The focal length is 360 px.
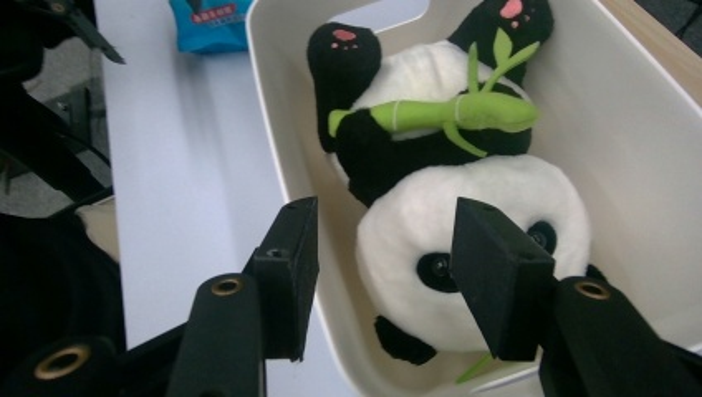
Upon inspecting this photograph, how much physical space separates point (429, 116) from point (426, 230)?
0.062 m

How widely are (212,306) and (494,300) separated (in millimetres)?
57

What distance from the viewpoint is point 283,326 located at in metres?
0.074

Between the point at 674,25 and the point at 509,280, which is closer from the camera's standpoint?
the point at 509,280

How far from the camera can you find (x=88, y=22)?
11.00 inches

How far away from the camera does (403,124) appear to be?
0.201m

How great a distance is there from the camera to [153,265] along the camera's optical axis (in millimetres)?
321

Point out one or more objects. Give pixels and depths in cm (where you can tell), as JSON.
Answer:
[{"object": "green bamboo sprig", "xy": [462, 113]}, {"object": "plush panda", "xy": [462, 191]}, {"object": "cream plastic bin", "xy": [285, 156]}, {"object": "blue wipes packet", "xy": [211, 19], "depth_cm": 37.2}]

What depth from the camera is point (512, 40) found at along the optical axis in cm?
21.6

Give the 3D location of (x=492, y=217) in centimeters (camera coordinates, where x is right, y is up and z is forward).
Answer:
(3.5, -0.5, 8.9)

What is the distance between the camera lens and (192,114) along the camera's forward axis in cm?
38.9

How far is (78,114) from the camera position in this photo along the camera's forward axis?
131.8cm

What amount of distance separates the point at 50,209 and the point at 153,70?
1096 millimetres

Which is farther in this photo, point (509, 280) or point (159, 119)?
point (159, 119)

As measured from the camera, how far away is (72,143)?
1.281 meters

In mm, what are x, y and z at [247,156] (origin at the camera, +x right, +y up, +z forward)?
(-102, 42, 357)

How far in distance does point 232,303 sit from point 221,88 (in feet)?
1.263

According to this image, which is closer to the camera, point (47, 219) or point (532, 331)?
point (532, 331)
